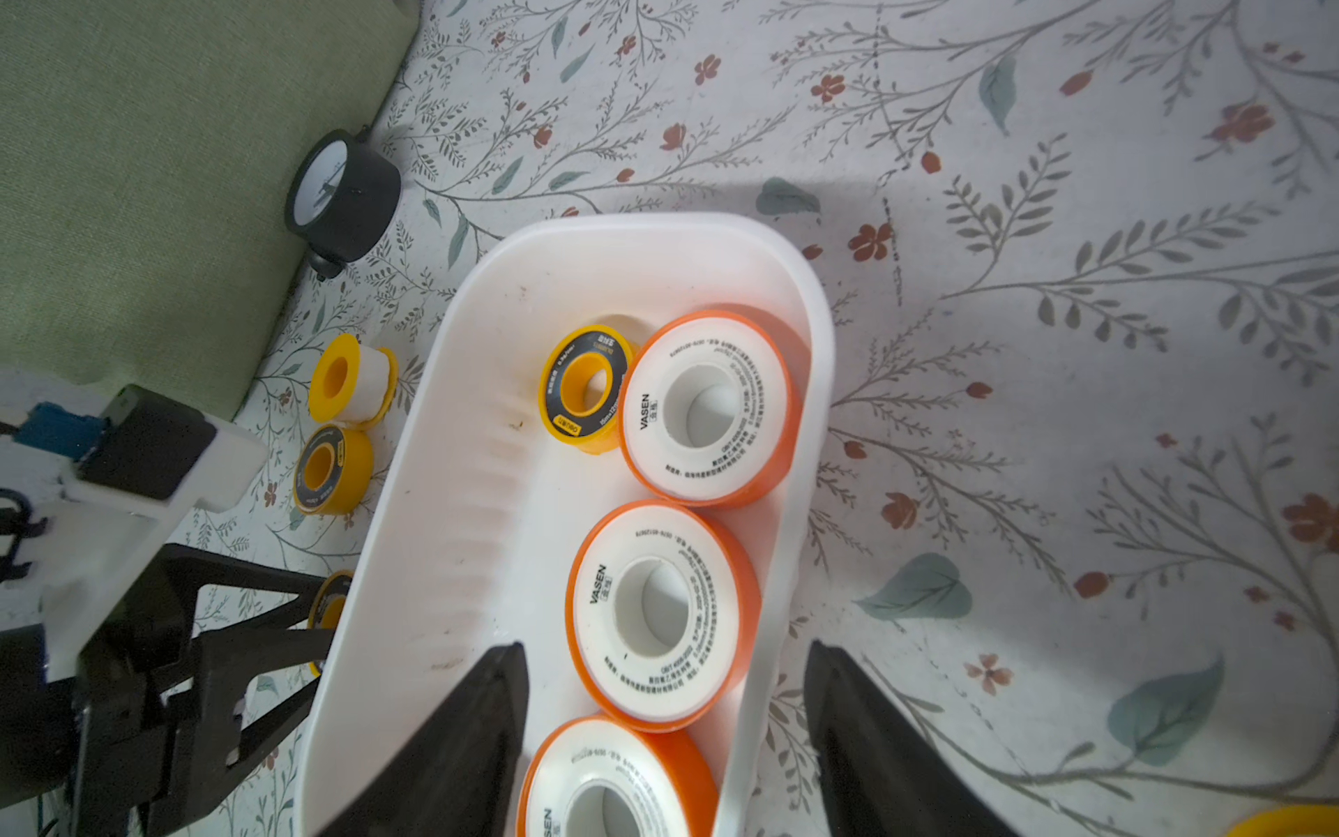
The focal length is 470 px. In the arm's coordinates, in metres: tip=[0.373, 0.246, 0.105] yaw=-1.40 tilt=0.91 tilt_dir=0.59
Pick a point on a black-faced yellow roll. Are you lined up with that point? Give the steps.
Black-faced yellow roll: at (593, 353)
Spot straight below the gripper: (781, 637)
Error right in the picture ≈ -0.073 m
Error up in the picture ≈ 0.112 m
Picture right, in the arm's axes = (cos(yaw), sin(yaw)) = (cos(-1.40), sin(-1.40)) = (0.170, -0.985)
Picture up, in the arm's axes = (-sin(yaw), cos(yaw)) = (0.985, 0.170)
Move = error right × picture right + error up × picture up = -0.073 × (0.170, -0.985) + 0.112 × (0.985, 0.170) = (0.098, 0.091) m
New position = tip + move = (0.373, 0.246) + (0.098, 0.091) = (0.471, 0.337) m
Length of the move = √(0.098² + 0.091²) = 0.134 m
Lined up (within 0.02 m)? 0.134 ≥ 0.02, so no
